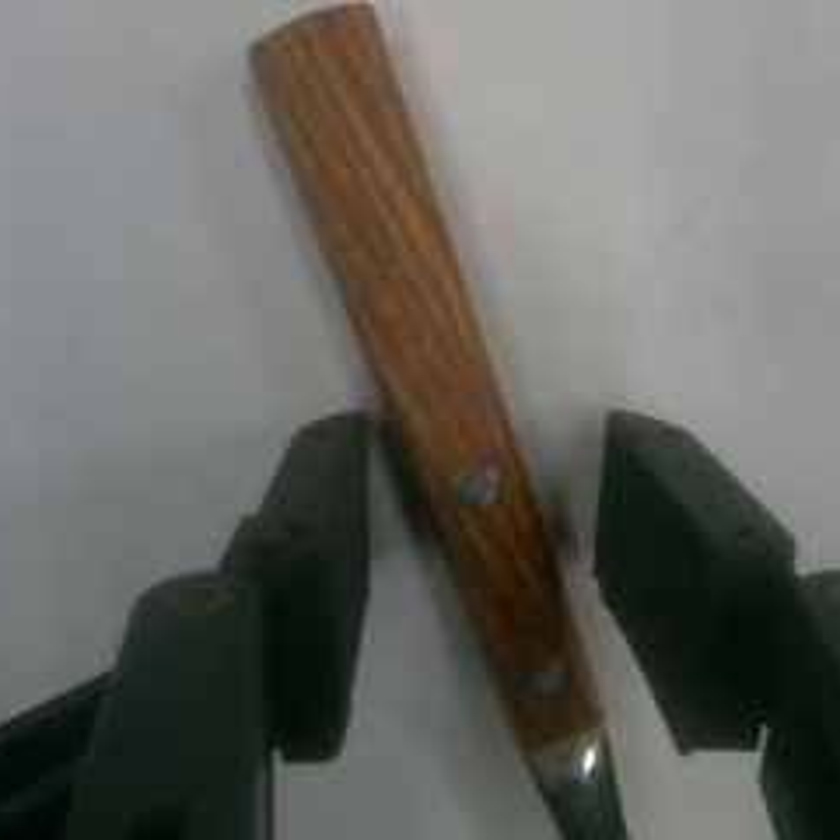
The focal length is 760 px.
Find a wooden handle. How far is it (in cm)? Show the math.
Location: (320, 61)
Endpoints: (383, 395), (489, 359)
Apparent size = √((489 − 383)² + (395 − 359)²) = 112 px
Physical size ≈ 1.3 cm
Distance from the camera = focal length × physical size ÷ apparent size = 760 × 1.3 ÷ 112 = 8.8 cm
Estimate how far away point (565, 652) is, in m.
0.089
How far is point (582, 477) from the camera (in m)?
0.111
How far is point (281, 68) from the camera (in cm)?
9.3
